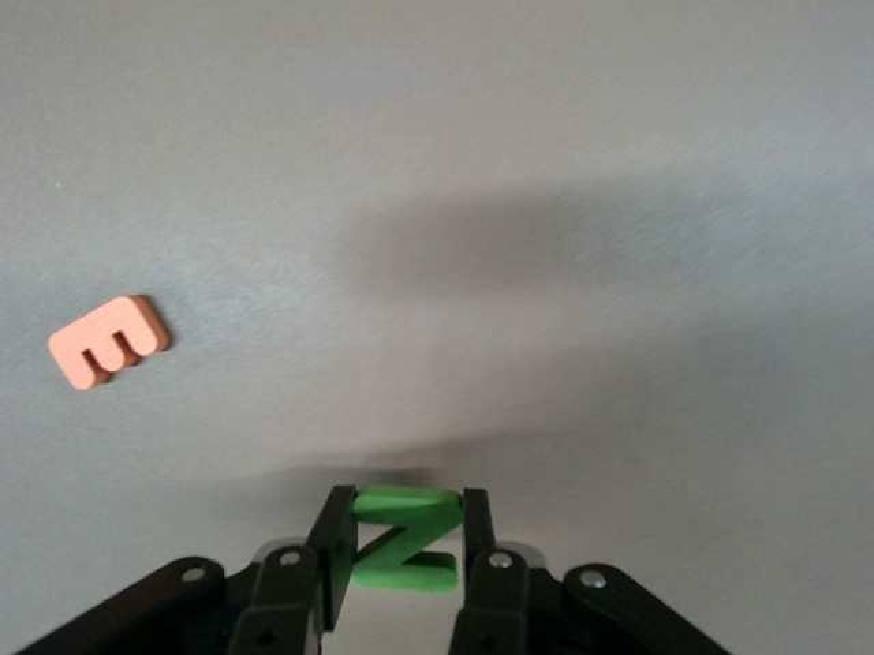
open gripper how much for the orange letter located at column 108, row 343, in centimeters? 2.0cm
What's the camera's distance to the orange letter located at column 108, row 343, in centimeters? 16.5cm
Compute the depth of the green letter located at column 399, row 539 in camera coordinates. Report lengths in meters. 0.152m
